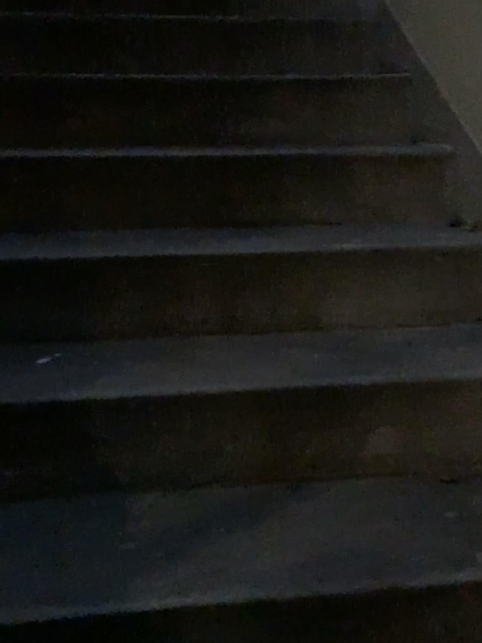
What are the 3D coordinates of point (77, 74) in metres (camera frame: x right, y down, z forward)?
(-0.45, -0.68, 2.26)

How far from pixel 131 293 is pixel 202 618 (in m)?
0.72

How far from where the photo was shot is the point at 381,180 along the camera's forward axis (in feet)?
6.59

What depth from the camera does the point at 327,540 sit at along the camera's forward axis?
1237 millimetres

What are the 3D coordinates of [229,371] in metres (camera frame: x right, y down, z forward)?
(-0.02, 0.09, 1.46)

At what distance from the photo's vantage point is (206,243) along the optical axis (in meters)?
1.72

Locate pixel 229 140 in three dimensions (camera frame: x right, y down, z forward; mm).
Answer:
(-29, -457, 2090)

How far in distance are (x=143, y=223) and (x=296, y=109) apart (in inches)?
24.2

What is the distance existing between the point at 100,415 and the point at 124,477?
0.12 meters

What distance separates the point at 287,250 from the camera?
5.56 feet

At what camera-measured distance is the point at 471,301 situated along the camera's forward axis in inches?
68.2

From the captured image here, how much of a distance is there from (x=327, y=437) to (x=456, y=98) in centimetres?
102

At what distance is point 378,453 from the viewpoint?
143cm

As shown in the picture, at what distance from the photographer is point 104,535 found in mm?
1251

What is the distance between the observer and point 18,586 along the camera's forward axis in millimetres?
1121

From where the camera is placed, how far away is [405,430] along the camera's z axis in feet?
4.70

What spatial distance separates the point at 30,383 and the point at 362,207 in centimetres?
93

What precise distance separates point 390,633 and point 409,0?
5.84 feet
